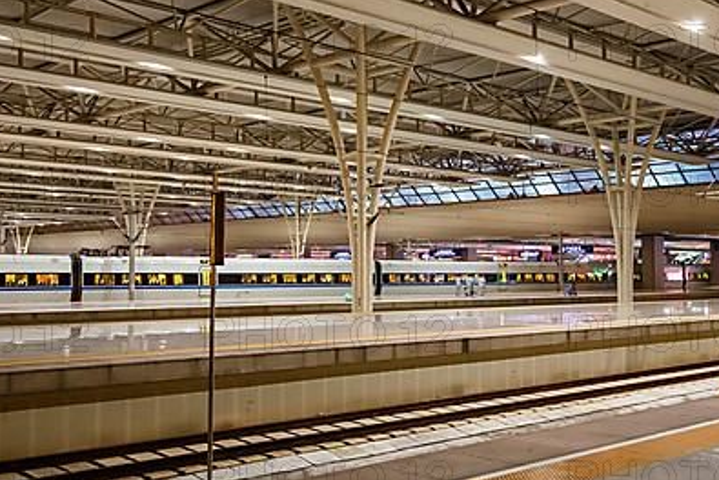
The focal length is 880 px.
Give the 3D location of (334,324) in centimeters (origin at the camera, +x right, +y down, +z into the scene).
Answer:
(-52, 175, 1810)

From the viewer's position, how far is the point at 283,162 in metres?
34.9

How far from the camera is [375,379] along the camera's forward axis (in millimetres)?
14003

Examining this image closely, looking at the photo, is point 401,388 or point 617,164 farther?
point 617,164

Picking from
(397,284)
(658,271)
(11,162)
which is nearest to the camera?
(11,162)

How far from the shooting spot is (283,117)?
22975 millimetres

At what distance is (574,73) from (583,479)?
10551 millimetres

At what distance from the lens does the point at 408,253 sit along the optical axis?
6749 centimetres

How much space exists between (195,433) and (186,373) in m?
0.81

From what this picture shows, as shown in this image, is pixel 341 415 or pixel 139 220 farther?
pixel 139 220

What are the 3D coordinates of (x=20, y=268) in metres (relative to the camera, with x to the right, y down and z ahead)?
(-11.73, 0.98, 30.66)

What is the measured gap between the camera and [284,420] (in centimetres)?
1270

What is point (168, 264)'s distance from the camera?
35120 millimetres

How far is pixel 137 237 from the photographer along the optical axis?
127 ft

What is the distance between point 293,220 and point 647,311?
35.0 metres

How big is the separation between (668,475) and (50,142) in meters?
23.5

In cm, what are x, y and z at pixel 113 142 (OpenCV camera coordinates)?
(-842, -334, 3024)

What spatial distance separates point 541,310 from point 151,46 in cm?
1459

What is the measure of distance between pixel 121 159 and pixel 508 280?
2156 cm

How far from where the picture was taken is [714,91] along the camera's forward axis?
64.2ft

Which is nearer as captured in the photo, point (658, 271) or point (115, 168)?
point (115, 168)

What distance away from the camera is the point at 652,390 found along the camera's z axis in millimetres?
16677

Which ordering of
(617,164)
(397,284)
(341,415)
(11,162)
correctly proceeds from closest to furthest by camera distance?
(341,415) → (617,164) → (11,162) → (397,284)
